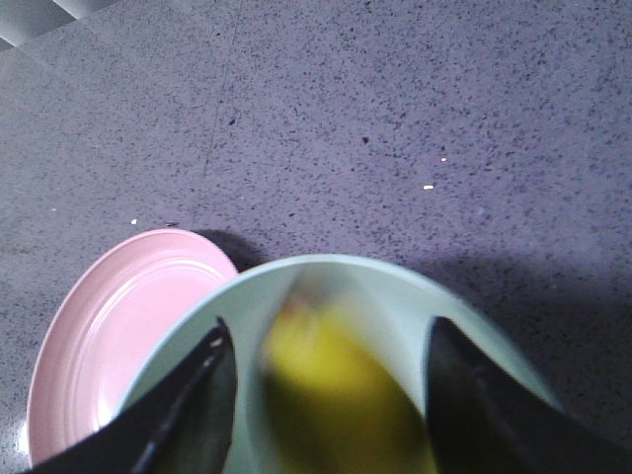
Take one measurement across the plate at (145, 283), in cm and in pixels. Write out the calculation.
Physical span ≈ 18.4 cm
Edges: (27, 426), (194, 234)
Span in pixels = √((194 - 27)² + (426 - 234)²) = 254 px
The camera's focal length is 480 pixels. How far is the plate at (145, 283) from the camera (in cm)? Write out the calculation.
Distance = focal length × physical span / span in pixels = 480 × 18.4 / 254 = 34.8 cm
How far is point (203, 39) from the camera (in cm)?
46.8
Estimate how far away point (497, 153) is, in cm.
27.9
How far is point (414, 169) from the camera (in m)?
0.302
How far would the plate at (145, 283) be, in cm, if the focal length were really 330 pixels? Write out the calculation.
Distance = focal length × physical span / span in pixels = 330 × 18.4 / 254 = 23.9 cm
